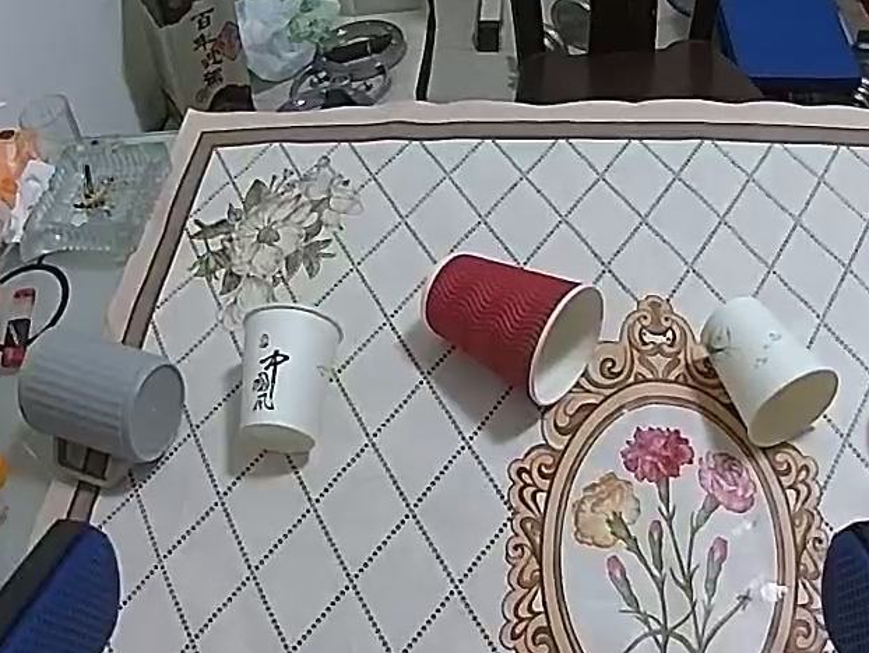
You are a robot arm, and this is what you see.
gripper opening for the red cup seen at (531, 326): 7 centimetres.
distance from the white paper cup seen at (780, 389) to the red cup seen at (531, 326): 17 centimetres.
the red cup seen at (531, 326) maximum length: 13 centimetres.
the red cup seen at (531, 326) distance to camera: 57 centimetres.
